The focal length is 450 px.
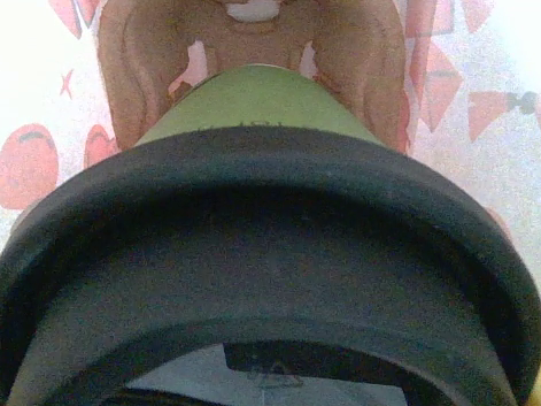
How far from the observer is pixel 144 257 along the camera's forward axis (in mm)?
57

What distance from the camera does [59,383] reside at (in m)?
0.05

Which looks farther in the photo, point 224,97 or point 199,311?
point 224,97

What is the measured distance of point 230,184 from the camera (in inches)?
2.19

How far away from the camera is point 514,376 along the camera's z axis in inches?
2.88

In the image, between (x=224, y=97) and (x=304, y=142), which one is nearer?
(x=304, y=142)

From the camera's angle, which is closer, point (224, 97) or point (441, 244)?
point (441, 244)

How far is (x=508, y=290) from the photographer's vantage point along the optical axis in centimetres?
6.4

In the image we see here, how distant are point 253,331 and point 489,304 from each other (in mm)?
41

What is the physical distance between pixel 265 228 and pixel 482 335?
0.112 feet

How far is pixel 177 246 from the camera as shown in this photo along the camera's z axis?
0.06 meters

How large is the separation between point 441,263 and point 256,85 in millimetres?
72

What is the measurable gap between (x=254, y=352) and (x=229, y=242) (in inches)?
0.75

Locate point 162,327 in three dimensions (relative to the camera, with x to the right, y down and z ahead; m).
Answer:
(-0.012, 0.013, 0.049)

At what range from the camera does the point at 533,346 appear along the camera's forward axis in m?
0.07

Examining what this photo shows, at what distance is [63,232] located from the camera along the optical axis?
59 millimetres

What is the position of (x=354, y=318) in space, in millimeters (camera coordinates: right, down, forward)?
(9, 12, 49)
